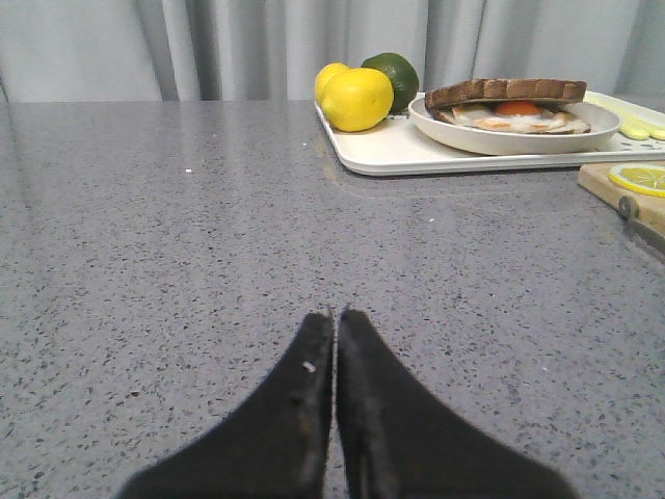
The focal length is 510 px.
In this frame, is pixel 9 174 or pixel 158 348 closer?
pixel 158 348

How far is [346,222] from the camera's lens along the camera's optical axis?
1.113 ft

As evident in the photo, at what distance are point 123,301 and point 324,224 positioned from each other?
5.30 inches

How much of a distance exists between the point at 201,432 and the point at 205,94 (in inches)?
23.19

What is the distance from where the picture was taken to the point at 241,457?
2.52 inches

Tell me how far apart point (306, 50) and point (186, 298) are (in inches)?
19.39

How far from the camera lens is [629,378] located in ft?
0.688

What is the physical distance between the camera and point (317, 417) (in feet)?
0.265

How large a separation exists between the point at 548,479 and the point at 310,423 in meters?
0.032

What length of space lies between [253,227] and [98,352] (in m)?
0.134

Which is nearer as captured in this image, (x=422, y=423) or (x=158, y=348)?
(x=422, y=423)

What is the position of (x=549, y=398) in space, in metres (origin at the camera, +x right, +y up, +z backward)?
(0.084, -0.067, -0.200)

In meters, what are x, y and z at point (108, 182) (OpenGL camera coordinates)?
(-0.180, 0.035, -0.410)

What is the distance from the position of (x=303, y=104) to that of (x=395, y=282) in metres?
0.440

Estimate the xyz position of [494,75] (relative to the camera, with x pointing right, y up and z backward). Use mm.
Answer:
(225, 212, -719)

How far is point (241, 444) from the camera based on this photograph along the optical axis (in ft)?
0.220

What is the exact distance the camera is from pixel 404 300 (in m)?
0.255

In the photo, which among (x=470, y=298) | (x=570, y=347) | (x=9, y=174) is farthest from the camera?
(x=9, y=174)

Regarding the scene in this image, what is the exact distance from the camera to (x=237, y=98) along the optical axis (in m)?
0.696

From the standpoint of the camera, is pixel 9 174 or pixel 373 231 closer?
pixel 373 231

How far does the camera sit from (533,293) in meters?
0.262

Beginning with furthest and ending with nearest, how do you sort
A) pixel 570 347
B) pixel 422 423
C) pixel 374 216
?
pixel 374 216
pixel 570 347
pixel 422 423

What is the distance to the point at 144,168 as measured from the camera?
1.438 feet
